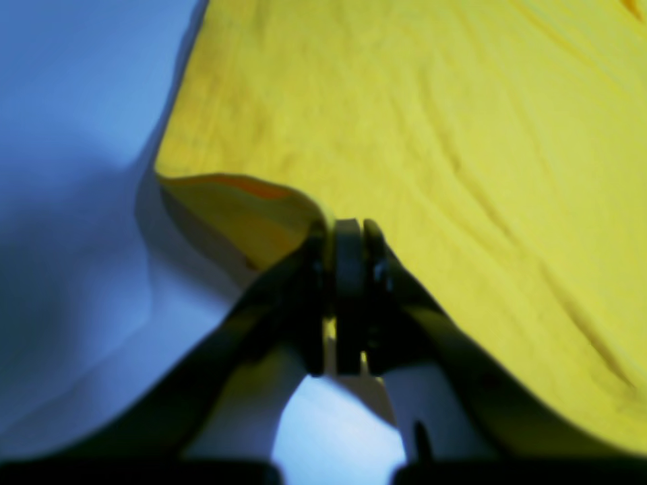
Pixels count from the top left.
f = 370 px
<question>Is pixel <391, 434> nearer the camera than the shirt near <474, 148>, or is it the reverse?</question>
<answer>Pixel <391, 434></answer>
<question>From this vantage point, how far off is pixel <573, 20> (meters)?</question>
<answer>About 0.347 m</answer>
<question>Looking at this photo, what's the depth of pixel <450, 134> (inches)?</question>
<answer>About 9.7 in</answer>
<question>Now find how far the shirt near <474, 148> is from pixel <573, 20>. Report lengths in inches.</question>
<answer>About 8.9 in</answer>
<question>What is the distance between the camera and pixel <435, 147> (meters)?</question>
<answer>About 0.239 m</answer>
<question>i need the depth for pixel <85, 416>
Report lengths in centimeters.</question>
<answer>About 14.6 cm</answer>
